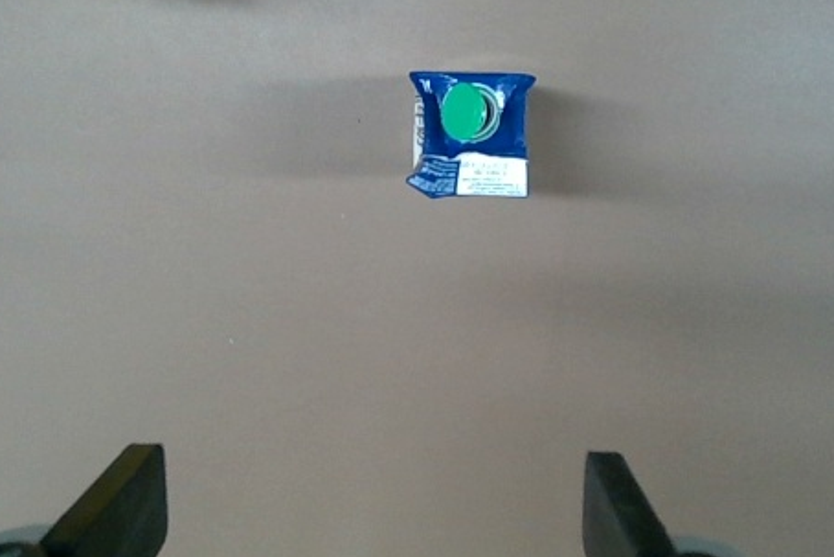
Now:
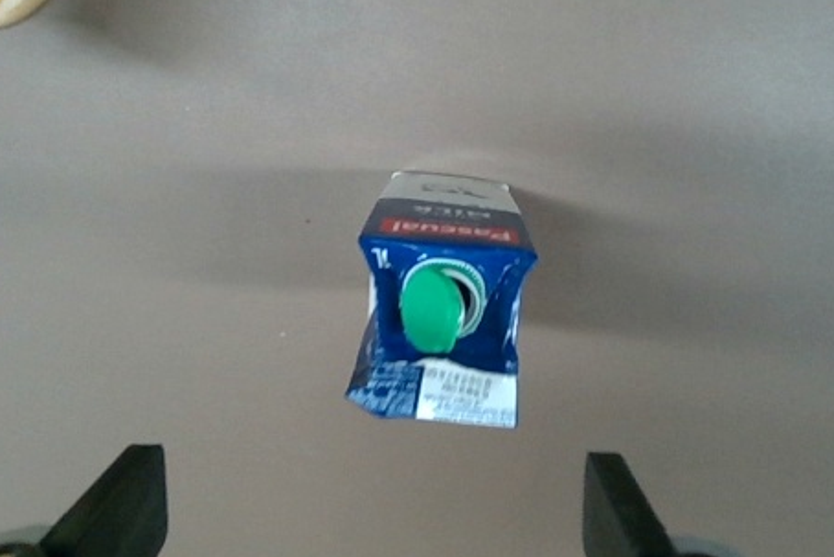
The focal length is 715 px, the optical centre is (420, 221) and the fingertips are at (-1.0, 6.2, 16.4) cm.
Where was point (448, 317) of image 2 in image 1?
[475, 114]
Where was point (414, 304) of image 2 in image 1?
[450, 108]
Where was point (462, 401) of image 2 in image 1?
[488, 180]
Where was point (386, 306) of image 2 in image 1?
[430, 119]
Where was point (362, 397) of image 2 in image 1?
[418, 181]
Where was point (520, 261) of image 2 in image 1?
[524, 82]
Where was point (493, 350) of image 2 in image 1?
[508, 142]
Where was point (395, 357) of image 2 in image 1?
[439, 152]
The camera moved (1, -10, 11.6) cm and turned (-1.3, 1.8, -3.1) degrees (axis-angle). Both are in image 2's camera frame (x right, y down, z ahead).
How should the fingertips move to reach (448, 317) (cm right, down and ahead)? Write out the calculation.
Match in image 1: (475, 114)
Lens distortion: small
Without the rotation = (475, 114) rotated by (1.3, -1.8, 3.1) degrees = (459, 100)
Disparity in y = 100 − 317 = -217 px
Pixels from centre = 100 − 221 = -121 px
Depth = (focal length × move down − pixels from centre × move ahead) / disparity = (715 × (-10) − (-121) × 11.6) / (-217) = (-7150 − (-1403.6)) / (-217) = -5746.4 / (-217) = 26.5 cm
Right of the camera = (x − centre x) × depth / focal length = (448 − 420) × 26.5 / 715 = 1.0 cm
Down from the camera = (y − centre y) × depth / focal length = (317 − 221) × 26.5 / 715 = 3.6 cm
Offset = (right, down, depth) − fingertips = (1.0, 3.6, 26.5) − (-1.0, 6.2, 16.4) = (2.0, -2.6, 10.1) cm
Between the fingers? no
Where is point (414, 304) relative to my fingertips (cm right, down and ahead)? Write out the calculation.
Match in image 1: (450, 108)
Lens distortion: small
Without the rotation = (450, 108) rotated by (1.3, -1.8, 3.1) degrees = (434, 93)
Disparity in y = 93 − 304 = -211 px
Pixels from centre = 93 − 221 = -128 px
Depth = (focal length × move down − pixels from centre × move ahead) / disparity = (715 × (-10) − (-128) × 11.6) / (-211) = (-7150 − (-1484.8)) / (-211) = -5665.2 / (-211) = 26.8 cm
Right of the camera = (x − centre x) × depth / focal length = (414 − 420) × 26.8 / 715 = -0.2 cm
Down from the camera = (y − centre y) × depth / focal length = (304 − 221) × 26.8 / 715 = 3.1 cm
Offset = (right, down, depth) − fingertips = (-0.2, 3.1, 26.8) − (-1.0, 6.2, 16.4) = (0.8, -3.1, 10.4) cm
Between the fingers? no
